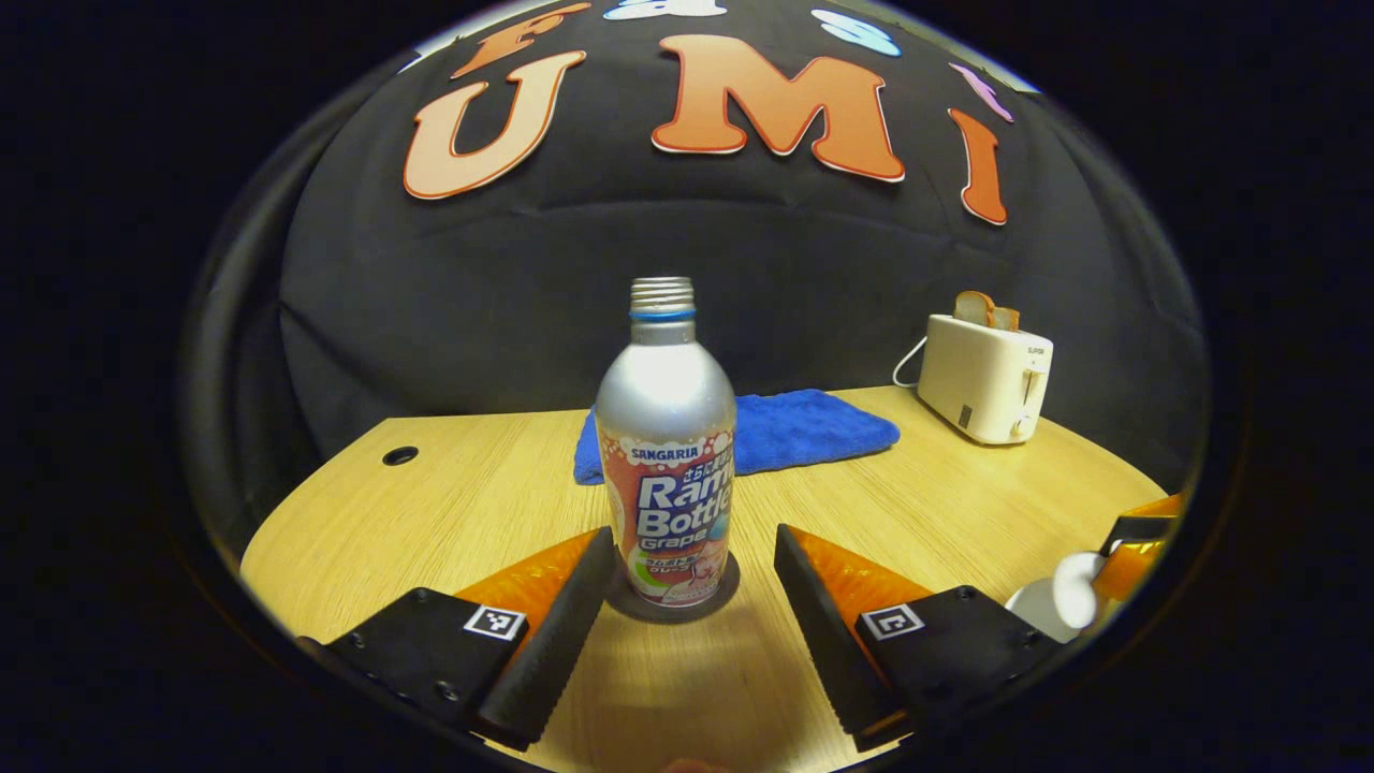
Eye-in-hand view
In reality, the bottle at pixel (666,395) is 52 mm wide.
The direct distance between the bottle at pixel (666,395) and the dark round coaster at pixel (627,602) works out to 141 mm.
